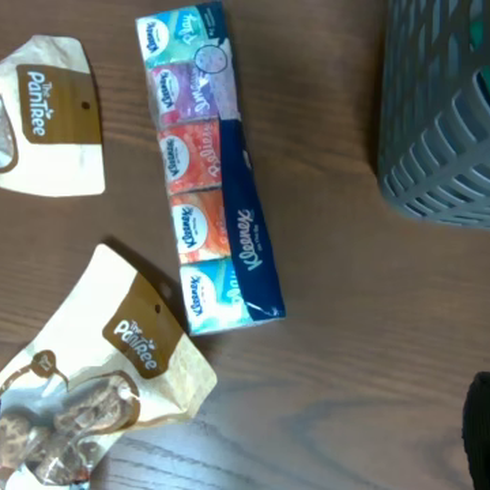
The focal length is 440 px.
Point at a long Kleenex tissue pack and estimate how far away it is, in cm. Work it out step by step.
Pixel: (229, 274)
Endpoints: (167, 176), (248, 160)
Span in the image = sqrt((248 - 167)^2 + (176 - 160)^2) = 83 px
Actual span ≈ 6.4 cm
Depth = focal length * actual span / span in the image = 440 * 6.4 / 83 = 33.9 cm
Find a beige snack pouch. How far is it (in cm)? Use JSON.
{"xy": [110, 376], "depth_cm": 34.5}
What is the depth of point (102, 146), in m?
0.409
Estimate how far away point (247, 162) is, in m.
0.345
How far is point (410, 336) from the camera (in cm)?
37.1
